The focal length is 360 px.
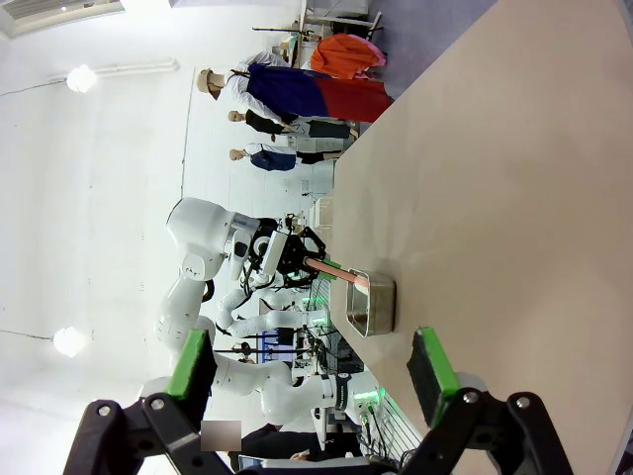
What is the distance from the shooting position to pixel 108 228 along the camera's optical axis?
4.060 meters

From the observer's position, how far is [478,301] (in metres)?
0.396

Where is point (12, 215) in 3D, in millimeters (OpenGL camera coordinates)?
(-4201, 375, -3616)

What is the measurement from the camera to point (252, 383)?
3.514ft

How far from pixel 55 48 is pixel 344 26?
13.033 ft

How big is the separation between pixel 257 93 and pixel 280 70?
0.227 meters

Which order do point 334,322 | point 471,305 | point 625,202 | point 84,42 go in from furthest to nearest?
point 84,42 > point 334,322 > point 471,305 > point 625,202

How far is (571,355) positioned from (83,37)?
5435 millimetres

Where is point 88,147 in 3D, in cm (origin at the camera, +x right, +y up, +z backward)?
(-309.9, 127.4, -402.3)

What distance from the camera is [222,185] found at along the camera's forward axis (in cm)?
456.5

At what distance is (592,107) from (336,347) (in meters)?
2.130

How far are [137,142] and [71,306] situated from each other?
7.655ft

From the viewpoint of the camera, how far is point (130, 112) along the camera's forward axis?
13.771 feet

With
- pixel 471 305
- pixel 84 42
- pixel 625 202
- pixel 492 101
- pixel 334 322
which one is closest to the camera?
pixel 625 202

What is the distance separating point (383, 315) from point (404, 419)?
465 mm

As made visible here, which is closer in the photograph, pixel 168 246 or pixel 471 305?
pixel 471 305

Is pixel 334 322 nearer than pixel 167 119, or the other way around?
pixel 334 322

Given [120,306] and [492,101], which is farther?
[120,306]

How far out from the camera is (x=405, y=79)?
2734mm

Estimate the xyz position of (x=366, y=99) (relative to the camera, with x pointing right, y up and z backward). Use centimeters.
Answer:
(33.9, 101.3, -239.0)

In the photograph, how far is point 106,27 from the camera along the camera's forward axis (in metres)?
3.425

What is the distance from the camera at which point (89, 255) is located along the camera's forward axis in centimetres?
397.0

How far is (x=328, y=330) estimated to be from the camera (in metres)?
2.193
